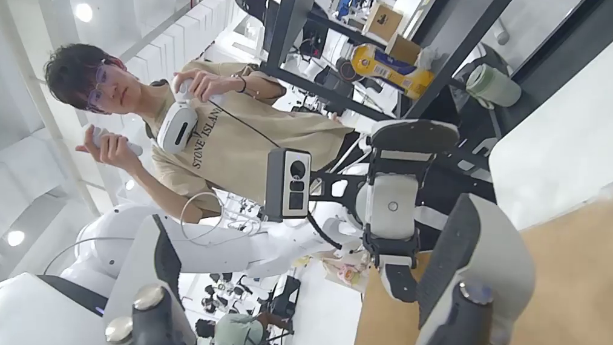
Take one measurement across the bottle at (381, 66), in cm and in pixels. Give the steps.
Actual size ≈ 17.6 cm
Edges: (352, 53), (426, 87)
Size in the image = √((426 − 352)² + (87 − 53)²) = 81 px
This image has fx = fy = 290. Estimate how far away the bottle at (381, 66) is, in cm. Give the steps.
Depth = focal length × actual size ÷ size in the image = 290 × 17.6 ÷ 81 = 63.0 cm
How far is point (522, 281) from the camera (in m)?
0.073
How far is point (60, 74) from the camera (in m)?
0.745
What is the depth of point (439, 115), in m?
1.209
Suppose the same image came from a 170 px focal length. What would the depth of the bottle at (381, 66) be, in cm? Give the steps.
Depth = focal length × actual size ÷ size in the image = 170 × 17.6 ÷ 81 = 36.9 cm
